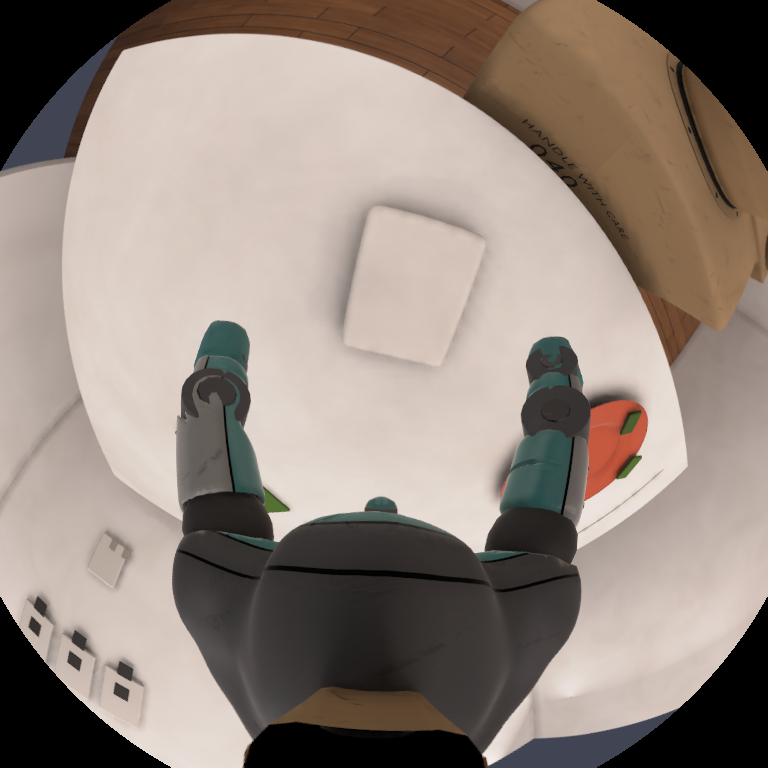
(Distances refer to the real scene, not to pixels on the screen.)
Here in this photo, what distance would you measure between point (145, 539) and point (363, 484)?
96.9cm

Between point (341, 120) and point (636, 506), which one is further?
point (636, 506)

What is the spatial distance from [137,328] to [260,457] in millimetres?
281

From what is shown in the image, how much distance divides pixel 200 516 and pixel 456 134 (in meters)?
0.281

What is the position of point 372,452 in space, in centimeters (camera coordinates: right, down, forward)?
(-1.6, 9.5, 35.9)

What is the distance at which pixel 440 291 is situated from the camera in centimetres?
20.5

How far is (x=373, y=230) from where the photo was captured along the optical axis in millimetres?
179

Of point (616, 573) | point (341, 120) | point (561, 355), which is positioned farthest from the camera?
point (616, 573)

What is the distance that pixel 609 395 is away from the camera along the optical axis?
289mm

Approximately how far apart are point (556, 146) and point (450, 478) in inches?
18.07

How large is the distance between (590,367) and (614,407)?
85 millimetres

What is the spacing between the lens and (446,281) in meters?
0.200

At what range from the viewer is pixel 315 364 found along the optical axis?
0.282 m

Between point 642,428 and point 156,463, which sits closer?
point 642,428

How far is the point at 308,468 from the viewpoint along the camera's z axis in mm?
390

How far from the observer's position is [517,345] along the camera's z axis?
0.847ft

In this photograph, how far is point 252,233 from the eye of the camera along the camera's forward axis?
0.202 meters

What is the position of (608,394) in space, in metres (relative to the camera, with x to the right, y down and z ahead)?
(0.328, 0.015, 0.288)

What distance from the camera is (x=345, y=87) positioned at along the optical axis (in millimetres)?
121

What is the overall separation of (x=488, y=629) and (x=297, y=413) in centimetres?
32.6

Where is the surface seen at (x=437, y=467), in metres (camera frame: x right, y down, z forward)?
(0.080, 0.124, 0.374)

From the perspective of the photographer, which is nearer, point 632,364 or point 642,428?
point 632,364

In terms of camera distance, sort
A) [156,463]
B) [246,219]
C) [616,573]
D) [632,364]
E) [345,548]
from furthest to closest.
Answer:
[616,573] > [156,463] > [632,364] > [246,219] > [345,548]
